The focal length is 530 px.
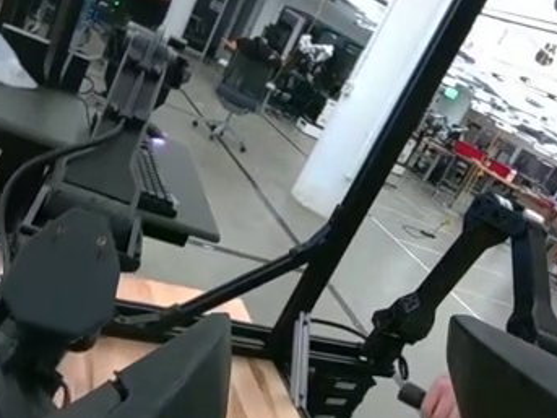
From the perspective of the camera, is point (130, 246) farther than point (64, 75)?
No

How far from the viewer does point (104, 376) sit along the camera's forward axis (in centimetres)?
67.9

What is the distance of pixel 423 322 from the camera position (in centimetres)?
96.1

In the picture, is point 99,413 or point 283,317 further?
point 283,317

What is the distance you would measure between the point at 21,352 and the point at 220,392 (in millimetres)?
275

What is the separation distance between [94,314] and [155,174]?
90.0 cm

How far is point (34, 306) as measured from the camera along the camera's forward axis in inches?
11.54

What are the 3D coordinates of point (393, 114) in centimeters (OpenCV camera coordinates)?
(16.5, -13.4, 76.1)

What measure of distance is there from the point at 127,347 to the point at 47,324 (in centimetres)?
48.5

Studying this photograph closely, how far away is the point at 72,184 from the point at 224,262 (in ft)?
8.59

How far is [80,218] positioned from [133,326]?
47.9cm

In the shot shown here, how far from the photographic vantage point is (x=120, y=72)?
1.579ft

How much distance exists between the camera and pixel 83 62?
43.28 inches

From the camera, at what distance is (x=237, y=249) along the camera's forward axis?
3.22m

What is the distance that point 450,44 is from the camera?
716 millimetres

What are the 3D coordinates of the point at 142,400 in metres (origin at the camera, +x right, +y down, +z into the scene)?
(-0.018, 0.025, 0.067)

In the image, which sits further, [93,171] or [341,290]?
[341,290]

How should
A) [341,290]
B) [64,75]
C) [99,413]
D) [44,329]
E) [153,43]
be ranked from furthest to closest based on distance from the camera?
[341,290] → [64,75] → [153,43] → [44,329] → [99,413]

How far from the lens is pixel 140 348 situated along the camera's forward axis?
76.0 cm

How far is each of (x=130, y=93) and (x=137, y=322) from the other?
0.41m

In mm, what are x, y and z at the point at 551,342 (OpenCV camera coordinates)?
(358, 175, 668)

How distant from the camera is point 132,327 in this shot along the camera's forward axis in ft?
2.52

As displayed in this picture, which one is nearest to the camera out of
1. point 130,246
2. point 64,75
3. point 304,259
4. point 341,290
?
point 130,246
